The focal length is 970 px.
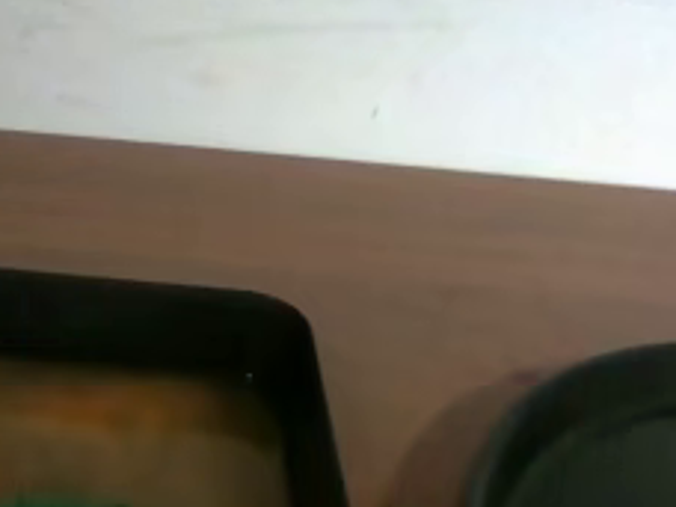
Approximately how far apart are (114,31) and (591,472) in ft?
1.251

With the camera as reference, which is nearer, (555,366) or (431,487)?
(431,487)

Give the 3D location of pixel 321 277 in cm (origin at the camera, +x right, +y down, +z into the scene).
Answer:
(-1.0, 1.2, 51.0)

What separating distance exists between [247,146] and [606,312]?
9.79 inches

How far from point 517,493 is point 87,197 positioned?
0.950ft

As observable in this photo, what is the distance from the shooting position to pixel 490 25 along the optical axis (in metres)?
0.639

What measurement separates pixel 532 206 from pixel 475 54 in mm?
102

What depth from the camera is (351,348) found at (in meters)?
0.455

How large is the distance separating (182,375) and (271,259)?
0.411ft

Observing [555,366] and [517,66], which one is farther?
[517,66]

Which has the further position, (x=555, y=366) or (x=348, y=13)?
(x=348, y=13)

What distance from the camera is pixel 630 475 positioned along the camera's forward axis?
412 millimetres

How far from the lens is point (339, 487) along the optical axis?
0.314 meters

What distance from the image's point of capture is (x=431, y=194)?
0.630 metres

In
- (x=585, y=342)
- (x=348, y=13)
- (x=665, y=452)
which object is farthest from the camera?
(x=348, y=13)

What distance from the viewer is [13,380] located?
0.378m

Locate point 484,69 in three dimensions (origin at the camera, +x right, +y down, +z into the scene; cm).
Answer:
(8.9, -11.7, 65.2)

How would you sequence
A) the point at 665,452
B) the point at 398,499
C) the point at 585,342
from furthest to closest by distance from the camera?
the point at 585,342 → the point at 665,452 → the point at 398,499

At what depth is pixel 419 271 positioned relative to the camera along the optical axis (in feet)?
1.748

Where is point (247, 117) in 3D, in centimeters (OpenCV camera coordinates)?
(-6.1, -9.0, 64.2)

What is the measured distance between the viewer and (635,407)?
45.1 cm

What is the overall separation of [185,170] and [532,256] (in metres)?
0.208

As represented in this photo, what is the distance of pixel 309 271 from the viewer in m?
0.511
